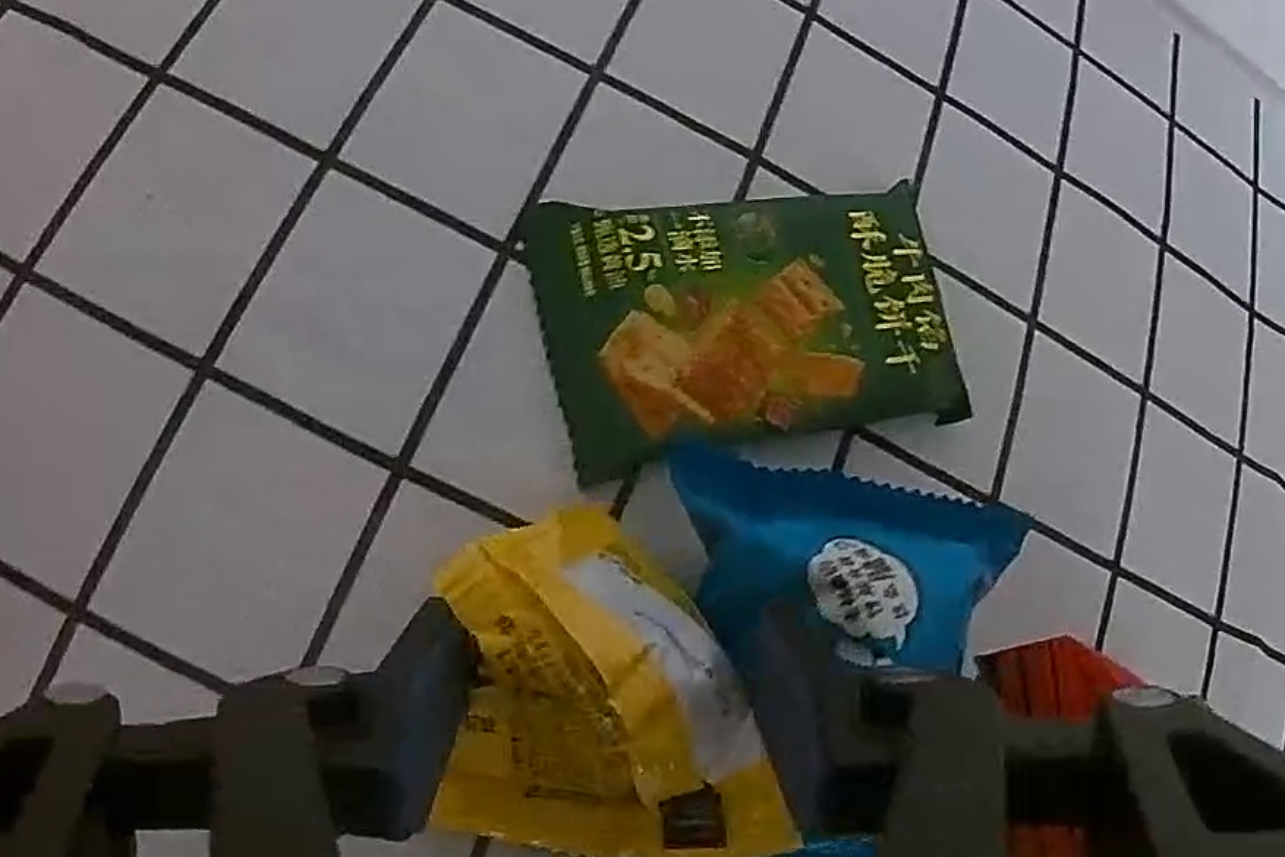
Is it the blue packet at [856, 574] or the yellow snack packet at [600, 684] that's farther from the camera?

the blue packet

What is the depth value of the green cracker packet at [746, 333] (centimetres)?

around 19.9 cm

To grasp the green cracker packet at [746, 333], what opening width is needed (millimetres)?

around 46 mm

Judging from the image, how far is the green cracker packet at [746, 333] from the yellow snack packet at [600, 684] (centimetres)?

around 8.2 cm

